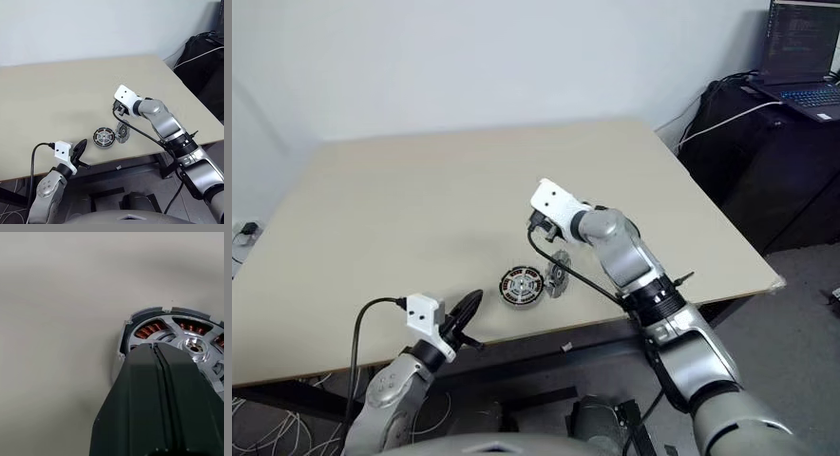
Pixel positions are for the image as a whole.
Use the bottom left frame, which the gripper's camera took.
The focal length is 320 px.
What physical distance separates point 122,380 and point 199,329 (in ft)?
0.448

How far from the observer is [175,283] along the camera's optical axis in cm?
29.8

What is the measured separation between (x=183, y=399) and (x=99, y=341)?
14.8cm

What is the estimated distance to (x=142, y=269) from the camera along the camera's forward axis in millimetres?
311

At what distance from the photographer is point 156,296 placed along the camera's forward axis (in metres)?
0.272

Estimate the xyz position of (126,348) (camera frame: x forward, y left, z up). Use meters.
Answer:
(0.179, -0.008, -0.003)

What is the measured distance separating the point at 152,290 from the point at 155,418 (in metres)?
0.227

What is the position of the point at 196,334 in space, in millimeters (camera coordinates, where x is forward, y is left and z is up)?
(191, -52, 5)

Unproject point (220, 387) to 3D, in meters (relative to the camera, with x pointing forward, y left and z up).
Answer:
(0.162, -0.056, -0.023)

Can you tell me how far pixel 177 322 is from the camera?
20.0 centimetres

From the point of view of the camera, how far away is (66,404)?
170 millimetres

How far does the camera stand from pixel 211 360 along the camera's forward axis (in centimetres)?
17.6

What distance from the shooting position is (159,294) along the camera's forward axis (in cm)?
27.6

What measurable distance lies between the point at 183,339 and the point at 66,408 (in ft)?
0.253

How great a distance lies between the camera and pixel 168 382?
0.233 ft

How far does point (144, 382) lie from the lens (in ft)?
0.234
